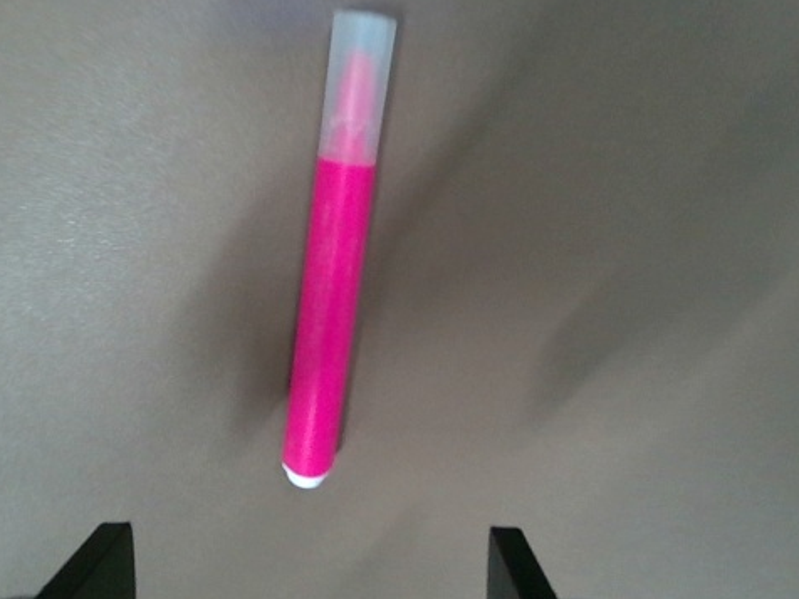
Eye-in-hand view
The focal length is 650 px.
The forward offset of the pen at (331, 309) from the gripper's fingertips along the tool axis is 2 centimetres.
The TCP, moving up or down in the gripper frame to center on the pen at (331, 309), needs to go 6 centimetres up.
